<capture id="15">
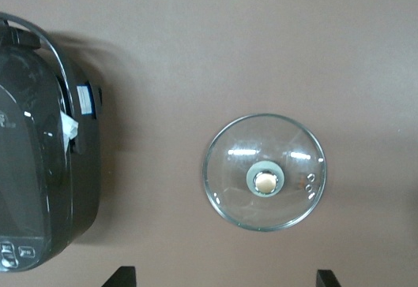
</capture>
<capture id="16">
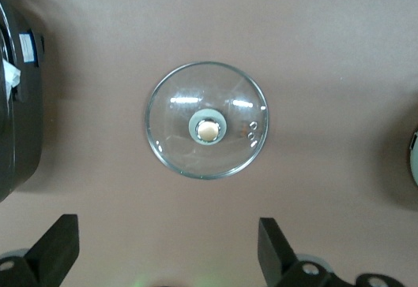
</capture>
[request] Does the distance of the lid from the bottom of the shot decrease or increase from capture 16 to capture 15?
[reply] Decrease
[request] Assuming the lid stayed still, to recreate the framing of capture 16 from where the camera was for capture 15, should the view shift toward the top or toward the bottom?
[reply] Toward the bottom
